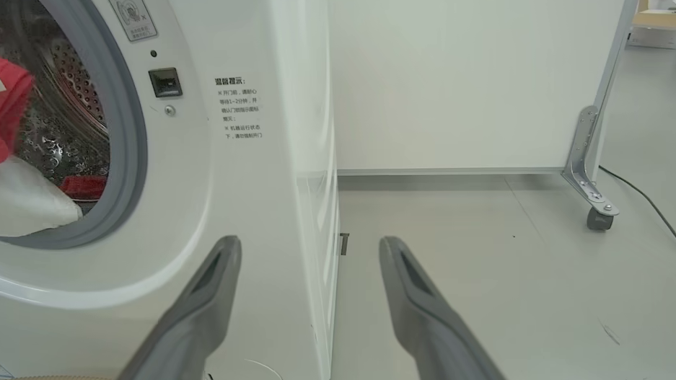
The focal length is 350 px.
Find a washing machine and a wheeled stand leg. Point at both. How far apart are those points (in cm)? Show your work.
Washing machine: pixel (160, 40), depth: about 24.9 cm
Wheeled stand leg: pixel (602, 212), depth: about 72.5 cm
Offset across the image: about 75.6 cm
Depth offset = 72.5 - 24.9 = 47.6 cm
Distance = sqrt(offset across the image^2 + depth offset^2) = sqrt(75.6^2 + 47.6^2) = 89.3 cm
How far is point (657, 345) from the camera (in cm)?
51.5
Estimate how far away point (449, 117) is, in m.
0.810
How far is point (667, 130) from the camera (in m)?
1.119
